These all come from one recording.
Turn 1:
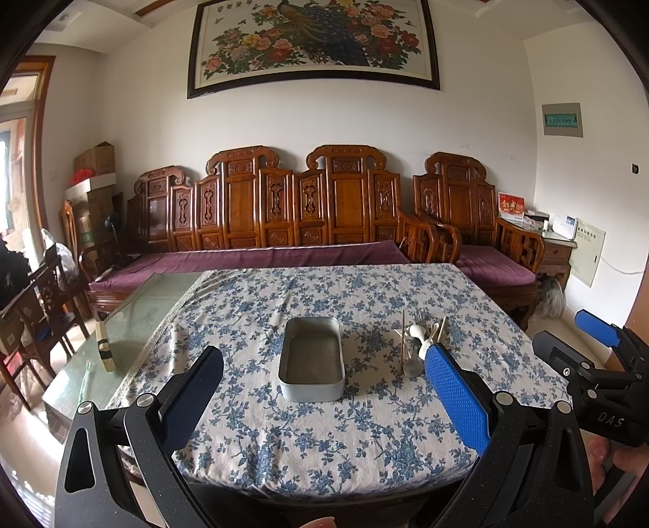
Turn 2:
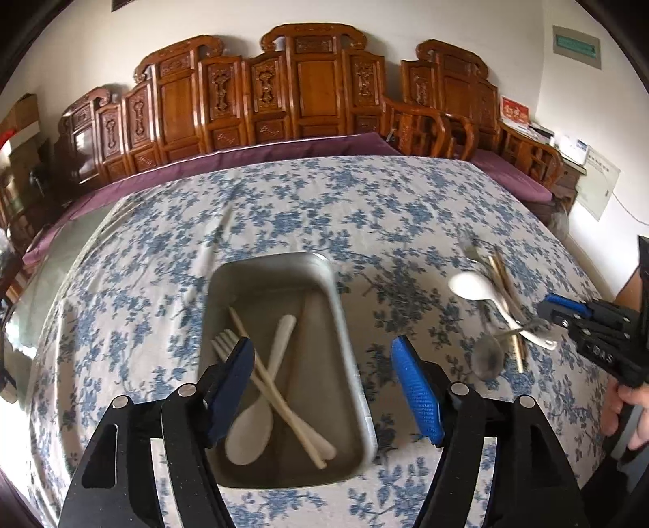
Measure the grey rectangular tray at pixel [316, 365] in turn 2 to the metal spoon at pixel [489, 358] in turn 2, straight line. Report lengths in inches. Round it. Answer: 7 inches
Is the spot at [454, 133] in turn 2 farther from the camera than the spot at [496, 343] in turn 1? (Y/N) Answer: Y
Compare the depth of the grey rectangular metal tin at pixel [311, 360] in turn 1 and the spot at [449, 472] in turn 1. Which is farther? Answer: the grey rectangular metal tin at pixel [311, 360] in turn 1
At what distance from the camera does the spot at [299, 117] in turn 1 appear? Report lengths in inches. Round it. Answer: 56 inches
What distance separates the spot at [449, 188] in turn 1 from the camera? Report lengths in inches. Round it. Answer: 60 inches
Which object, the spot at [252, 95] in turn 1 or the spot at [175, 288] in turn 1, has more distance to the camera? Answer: the spot at [252, 95] in turn 1
